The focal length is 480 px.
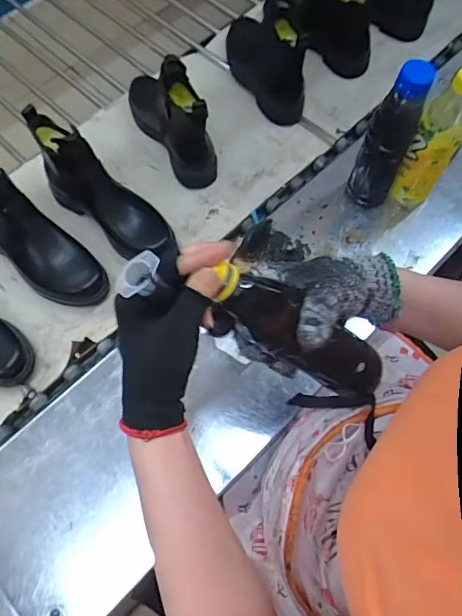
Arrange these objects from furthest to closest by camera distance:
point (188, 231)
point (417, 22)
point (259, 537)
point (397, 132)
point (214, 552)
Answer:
point (417, 22)
point (188, 231)
point (397, 132)
point (259, 537)
point (214, 552)

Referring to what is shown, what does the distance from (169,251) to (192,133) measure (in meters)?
0.390

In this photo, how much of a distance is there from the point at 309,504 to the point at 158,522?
195mm

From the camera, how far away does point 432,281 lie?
17.47 inches

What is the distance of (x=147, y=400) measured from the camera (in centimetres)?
33.1

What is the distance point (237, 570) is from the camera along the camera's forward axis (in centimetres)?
33.6

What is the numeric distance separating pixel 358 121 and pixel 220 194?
0.929 ft

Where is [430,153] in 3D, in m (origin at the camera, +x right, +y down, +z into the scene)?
(0.262, -0.203, 0.627)

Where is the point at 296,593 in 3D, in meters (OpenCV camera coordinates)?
(0.058, 0.254, 0.423)

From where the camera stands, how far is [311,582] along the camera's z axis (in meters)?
0.421

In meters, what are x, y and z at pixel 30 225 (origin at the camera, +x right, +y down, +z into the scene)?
(-0.266, -0.109, 0.631)

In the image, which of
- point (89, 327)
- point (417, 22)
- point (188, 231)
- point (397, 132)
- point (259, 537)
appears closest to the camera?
point (259, 537)

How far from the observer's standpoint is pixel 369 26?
85.1 centimetres

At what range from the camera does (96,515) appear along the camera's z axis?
55.7cm

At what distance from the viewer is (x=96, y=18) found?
0.939m

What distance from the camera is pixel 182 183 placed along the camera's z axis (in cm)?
76.3

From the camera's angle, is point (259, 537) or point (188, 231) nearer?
point (259, 537)

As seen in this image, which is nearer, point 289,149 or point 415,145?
point 415,145

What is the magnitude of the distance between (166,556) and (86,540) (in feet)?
0.925

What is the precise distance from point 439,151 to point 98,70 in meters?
0.628

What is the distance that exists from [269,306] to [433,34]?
2.743 ft

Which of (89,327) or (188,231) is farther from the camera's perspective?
(188,231)

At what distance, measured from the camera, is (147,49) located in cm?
91.0
